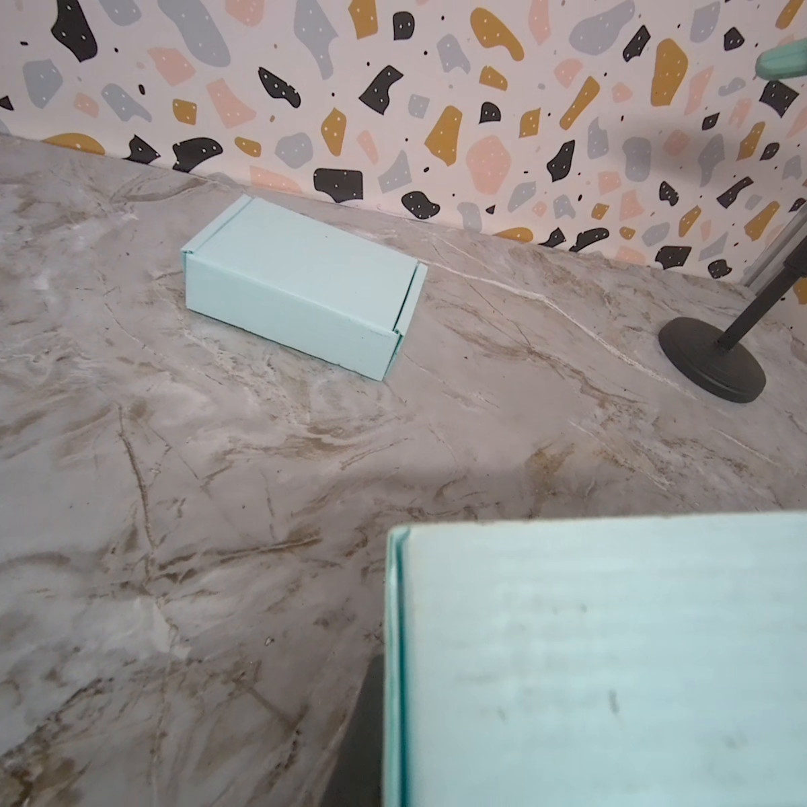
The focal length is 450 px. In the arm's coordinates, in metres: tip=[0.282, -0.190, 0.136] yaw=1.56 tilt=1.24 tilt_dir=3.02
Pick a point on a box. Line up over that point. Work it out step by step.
Box: pixel (304, 284)
Where the gripper would land: (402, 687)
Error right in the image ≈ -0.045 m
Error up in the image ≈ 0.253 m
Image right, in the arm's axes = (cos(yaw), sin(yaw)) = (cos(1.56), sin(1.56)) = (0.011, 1.000)
Image up, in the arm's axes = (-sin(yaw), cos(yaw)) = (-1.000, 0.011)
Move = error right * image right + error up * image up = -0.045 * (0.011, 1.000) + 0.253 * (-1.000, 0.011) = (-0.253, -0.042) m
New position = tip + move = (0.282, -0.190) + (-0.253, -0.042) = (0.029, -0.232) m
Length of the move = sqrt((-0.253)^2 + (-0.042)^2) = 0.256 m
Lined up to begin with (within 0.02 m)? 0.256 >= 0.02, so no
